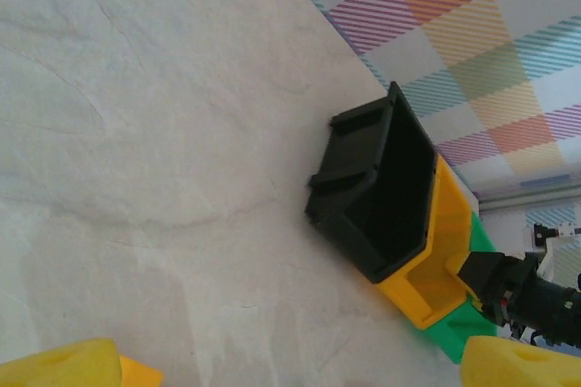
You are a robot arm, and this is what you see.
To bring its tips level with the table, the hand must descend 18.3 centimetres.
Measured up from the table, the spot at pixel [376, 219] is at 3.6 centimetres.
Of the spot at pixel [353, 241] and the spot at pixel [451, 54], the spot at pixel [353, 241] is lower.
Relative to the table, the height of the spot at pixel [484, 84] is 11.1 centimetres.
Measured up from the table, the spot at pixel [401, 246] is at 6.3 centimetres.
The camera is 24.8 centimetres above the table.
